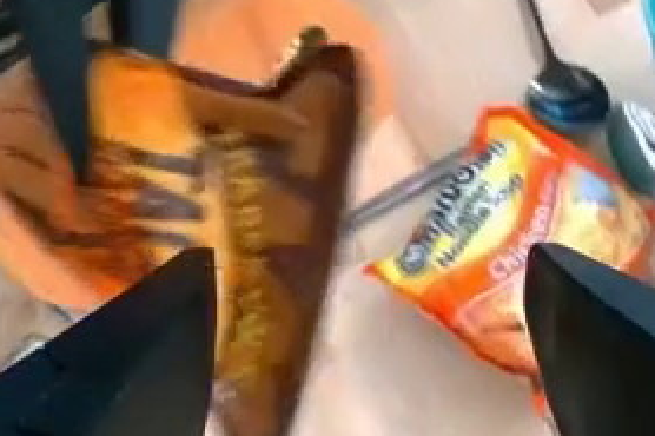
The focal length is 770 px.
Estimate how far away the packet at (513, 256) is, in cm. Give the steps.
Actual size ~ 12.2 cm
Opposite edges: (457, 333), (589, 155)
Apparent size = sqrt((589 - 457)**2 + (333 - 155)**2) = 222 px
Distance from the camera = focal length * actual size / apparent size = 770 * 12.2 / 222 = 42.3 cm
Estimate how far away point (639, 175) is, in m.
0.422
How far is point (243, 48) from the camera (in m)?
0.571
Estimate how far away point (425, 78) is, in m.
0.512
